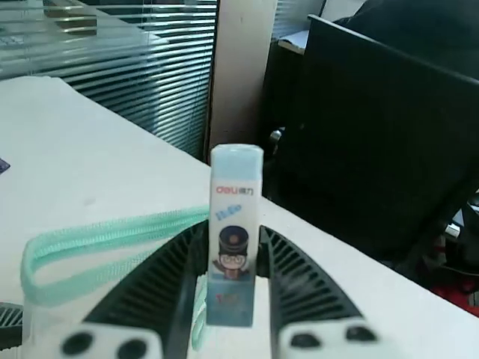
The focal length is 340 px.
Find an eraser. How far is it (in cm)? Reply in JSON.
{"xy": [236, 195], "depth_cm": 12.3}
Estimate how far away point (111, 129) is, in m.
0.62
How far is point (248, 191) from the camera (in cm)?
12.3
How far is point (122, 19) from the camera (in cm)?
84.6
